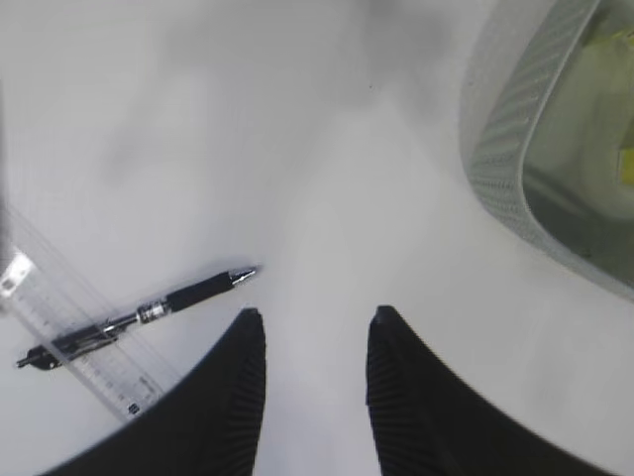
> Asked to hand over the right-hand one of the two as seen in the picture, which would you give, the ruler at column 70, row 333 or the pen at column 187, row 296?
the pen
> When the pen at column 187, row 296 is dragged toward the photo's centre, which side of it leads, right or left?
right
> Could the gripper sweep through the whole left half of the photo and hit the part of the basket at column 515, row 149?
no
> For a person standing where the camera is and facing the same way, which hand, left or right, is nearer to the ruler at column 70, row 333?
left
